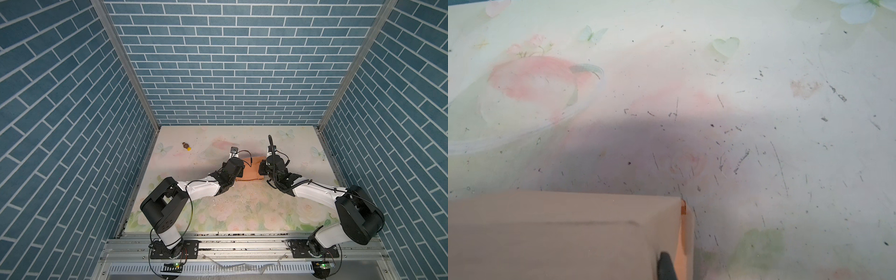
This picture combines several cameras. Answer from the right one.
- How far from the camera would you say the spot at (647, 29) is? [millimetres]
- Looks like 343 mm.
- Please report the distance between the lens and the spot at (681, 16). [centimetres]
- Its depth is about 34.8 cm.
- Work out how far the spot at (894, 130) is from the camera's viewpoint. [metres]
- The depth is 0.244 m.
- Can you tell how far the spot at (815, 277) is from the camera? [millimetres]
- That's 198 mm.
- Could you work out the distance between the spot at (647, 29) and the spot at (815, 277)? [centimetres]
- It's about 32.0 cm.
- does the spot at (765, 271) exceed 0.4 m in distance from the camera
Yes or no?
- No
